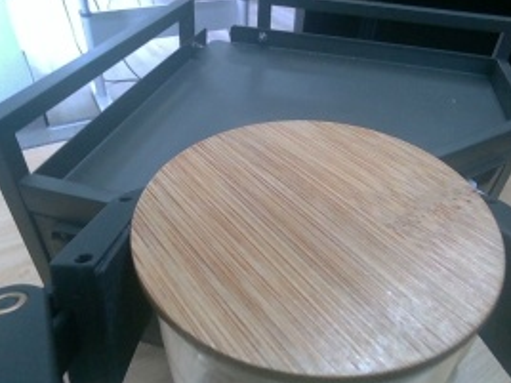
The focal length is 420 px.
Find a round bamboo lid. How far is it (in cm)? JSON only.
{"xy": [319, 258], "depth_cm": 6.6}
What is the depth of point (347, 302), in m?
0.060
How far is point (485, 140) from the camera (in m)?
0.243
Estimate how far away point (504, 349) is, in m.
0.078
